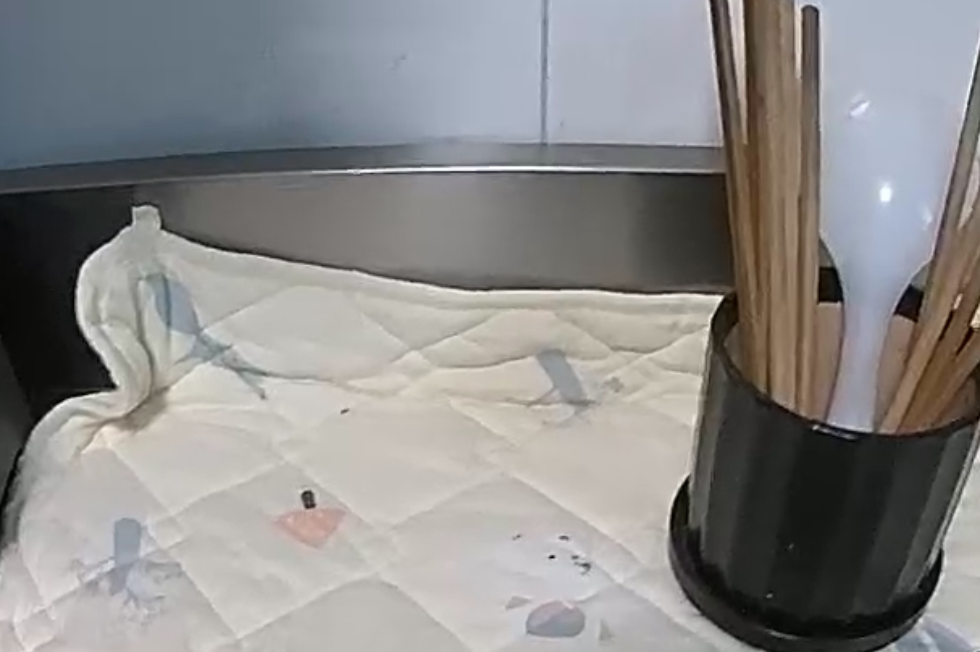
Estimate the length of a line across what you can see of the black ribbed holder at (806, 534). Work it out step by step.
True size: about 9.4 cm
Edge pixels: (694, 464), (947, 520)
Size in pixels = sqrt((947 - 694)^2 + (520 - 464)^2) = 259 px
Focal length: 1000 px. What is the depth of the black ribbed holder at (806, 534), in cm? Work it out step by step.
Depth = focal length * true size / size in pixels = 1000 * 9.4 / 259 = 36.3 cm
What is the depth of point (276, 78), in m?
0.417
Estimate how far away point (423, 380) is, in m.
0.471
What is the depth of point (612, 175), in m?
0.434
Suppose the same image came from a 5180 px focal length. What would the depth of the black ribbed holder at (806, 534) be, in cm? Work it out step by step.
Depth = focal length * true size / size in pixels = 5180 * 9.4 / 259 = 188.0 cm
